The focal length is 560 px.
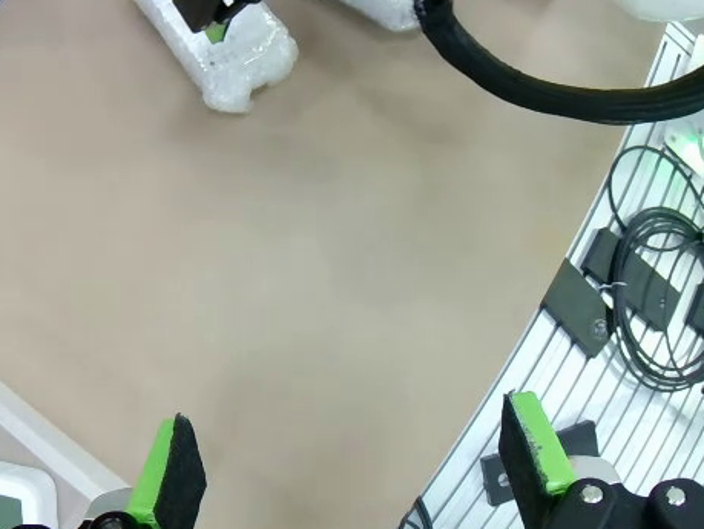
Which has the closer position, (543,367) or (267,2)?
(267,2)

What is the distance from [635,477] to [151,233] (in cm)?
65.2

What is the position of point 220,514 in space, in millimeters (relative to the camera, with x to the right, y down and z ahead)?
(-107, 208, 420)

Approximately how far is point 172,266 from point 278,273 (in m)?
0.09

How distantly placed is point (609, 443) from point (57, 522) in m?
0.62

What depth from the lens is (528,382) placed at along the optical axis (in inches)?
24.49

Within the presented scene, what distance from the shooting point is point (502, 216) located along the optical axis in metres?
0.48

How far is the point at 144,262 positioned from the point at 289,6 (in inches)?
10.48

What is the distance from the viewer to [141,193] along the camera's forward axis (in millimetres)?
438

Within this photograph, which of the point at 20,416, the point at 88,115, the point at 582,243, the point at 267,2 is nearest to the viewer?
the point at 20,416

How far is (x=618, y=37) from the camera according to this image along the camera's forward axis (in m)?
0.53

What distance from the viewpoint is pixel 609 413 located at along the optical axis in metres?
0.63

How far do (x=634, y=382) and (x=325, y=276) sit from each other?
451 millimetres

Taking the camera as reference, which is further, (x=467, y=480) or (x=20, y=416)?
(x=467, y=480)

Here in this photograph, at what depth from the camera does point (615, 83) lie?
51.9 cm

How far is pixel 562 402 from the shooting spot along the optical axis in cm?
62.5

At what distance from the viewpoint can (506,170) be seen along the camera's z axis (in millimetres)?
487

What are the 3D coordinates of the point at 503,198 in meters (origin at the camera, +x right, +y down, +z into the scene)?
(0.136, -0.059, 0.484)

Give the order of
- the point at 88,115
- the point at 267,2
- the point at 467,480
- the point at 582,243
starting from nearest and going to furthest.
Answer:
the point at 88,115, the point at 267,2, the point at 467,480, the point at 582,243

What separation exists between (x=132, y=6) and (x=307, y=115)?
0.20 metres

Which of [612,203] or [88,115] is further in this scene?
[612,203]

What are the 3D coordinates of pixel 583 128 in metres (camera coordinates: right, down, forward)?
(0.230, -0.133, 0.505)

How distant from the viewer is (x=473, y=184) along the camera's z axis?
0.48 metres
